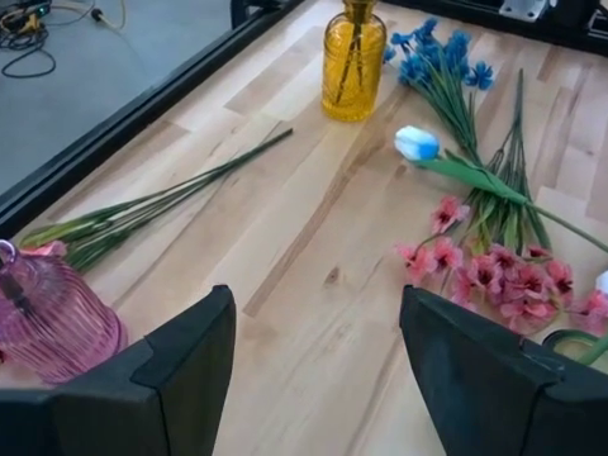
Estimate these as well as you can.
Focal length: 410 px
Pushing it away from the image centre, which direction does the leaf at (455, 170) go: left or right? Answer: right
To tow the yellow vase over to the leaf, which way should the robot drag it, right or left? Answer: right
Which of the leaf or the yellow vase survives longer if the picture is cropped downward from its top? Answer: the leaf
